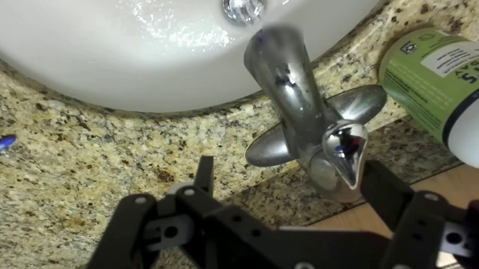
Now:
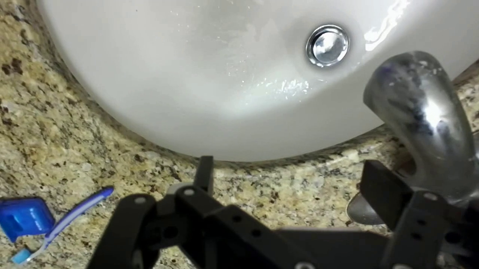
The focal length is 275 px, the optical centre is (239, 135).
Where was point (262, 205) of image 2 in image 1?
[171, 152]
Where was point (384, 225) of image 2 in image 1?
[275, 167]
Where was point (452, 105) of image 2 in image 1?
[304, 74]
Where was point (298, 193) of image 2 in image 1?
[203, 141]
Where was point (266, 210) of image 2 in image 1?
[175, 156]
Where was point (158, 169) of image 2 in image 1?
[64, 118]
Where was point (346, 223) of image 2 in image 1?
[245, 166]
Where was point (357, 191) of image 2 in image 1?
[253, 139]
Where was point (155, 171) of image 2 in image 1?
[60, 120]
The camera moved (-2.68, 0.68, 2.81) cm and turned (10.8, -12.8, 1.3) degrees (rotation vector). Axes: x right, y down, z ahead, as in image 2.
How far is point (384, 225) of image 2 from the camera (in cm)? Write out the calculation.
In image 1: (275, 167)
Lens distortion: small
With the camera's turn undone = (275, 167) rotated by (-10.8, 12.8, -1.3) degrees = (345, 223)
Shift in x = 345 − 384 = -39 px
Pixels from centre = 345 − 239 = 106 px
Depth = (focal length × move right − pixels from centre × move ahead) ÷ shift = (275 × (-2.68) − 106 × 2.81) ÷ (-39) = (-737 − 297.86) ÷ (-39) = -1034.86 ÷ (-39) = 26.5 cm
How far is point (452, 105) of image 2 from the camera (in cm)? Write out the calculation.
In image 1: (304, 74)
Lens distortion: small
With the camera's turn undone = (304, 74) rotated by (-10.8, 12.8, -1.3) degrees = (370, 122)
Shift in x = 370 − 452 = -82 px
Pixels from centre = 370 − 239 = 131 px
Depth = (focal length × move right − pixels from centre × move ahead) ÷ shift = (275 × (-2.68) − 131 × 2.81) ÷ (-82) = (-737 − 368.11) ÷ (-82) = -1105.11 ÷ (-82) = 13.5 cm
